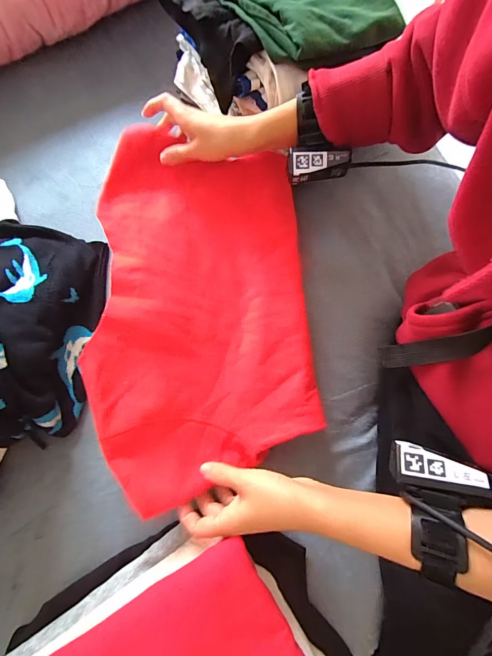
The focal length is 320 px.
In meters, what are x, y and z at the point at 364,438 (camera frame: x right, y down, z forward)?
(0.149, 0.138, 0.407)

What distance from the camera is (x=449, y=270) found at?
0.374 meters

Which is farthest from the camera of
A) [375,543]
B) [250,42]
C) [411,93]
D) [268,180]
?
[268,180]

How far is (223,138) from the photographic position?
35.4 cm

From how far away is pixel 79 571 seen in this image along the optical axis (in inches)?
13.86

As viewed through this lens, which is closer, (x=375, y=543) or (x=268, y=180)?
(x=375, y=543)

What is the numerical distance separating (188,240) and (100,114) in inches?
11.82

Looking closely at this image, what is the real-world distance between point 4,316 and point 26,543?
0.258m

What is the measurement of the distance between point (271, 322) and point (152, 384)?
0.155 m

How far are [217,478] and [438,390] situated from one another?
0.796 feet

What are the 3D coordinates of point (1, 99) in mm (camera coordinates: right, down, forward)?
(-382, -357, 481)

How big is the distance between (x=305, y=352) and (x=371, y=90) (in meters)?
0.276

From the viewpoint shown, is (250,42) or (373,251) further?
(373,251)

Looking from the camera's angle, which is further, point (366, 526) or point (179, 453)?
point (179, 453)

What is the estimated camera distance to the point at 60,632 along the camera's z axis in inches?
12.03

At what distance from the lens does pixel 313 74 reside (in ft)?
1.048

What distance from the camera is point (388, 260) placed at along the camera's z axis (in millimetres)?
455

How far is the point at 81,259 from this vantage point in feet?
1.352

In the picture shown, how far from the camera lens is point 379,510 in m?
0.261

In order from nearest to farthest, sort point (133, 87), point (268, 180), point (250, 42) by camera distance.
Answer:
point (250, 42), point (268, 180), point (133, 87)

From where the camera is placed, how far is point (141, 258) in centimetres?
36.6

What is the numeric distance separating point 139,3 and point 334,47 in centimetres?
40.8

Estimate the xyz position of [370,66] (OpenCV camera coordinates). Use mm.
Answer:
(121, -256, 307)
